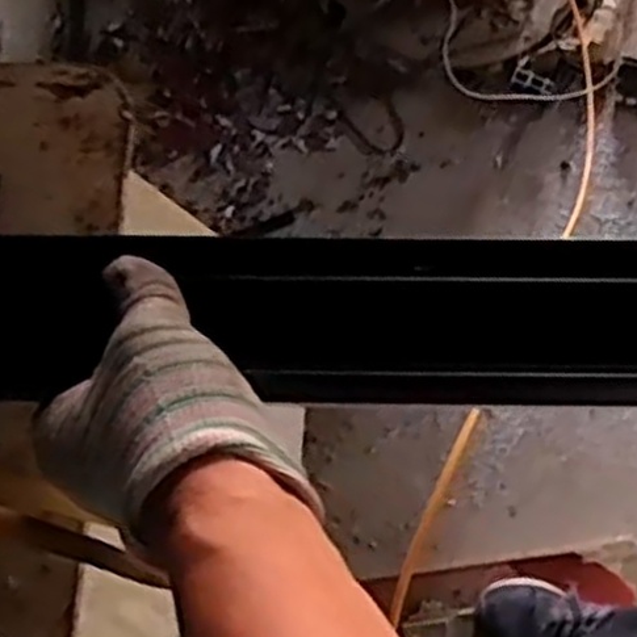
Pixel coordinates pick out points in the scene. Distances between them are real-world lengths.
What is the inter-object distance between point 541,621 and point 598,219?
538 mm

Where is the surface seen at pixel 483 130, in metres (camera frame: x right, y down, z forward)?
(0.241, -0.275, 1.388)

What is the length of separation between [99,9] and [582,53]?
75.5cm

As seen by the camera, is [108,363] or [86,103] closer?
[108,363]

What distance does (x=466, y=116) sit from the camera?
4.542ft

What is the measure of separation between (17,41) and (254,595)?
4.551 feet

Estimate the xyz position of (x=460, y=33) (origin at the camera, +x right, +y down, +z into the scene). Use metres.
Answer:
(0.205, -0.419, 1.376)

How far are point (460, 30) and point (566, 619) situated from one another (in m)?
0.81

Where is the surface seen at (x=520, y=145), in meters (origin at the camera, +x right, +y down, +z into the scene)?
(0.296, -0.254, 1.386)

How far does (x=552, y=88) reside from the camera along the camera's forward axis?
135.6 cm

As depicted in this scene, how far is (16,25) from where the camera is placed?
154.6 centimetres

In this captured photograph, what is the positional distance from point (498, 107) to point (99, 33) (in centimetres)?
63.3

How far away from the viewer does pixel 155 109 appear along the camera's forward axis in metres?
1.50

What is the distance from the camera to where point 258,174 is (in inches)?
57.18

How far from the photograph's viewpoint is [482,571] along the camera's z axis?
4.327 ft

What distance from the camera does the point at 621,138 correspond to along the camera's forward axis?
4.459 feet

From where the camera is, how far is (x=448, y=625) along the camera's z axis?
1276 mm

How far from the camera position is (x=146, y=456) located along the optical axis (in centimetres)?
36.5

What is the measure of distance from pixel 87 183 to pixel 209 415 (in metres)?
0.27
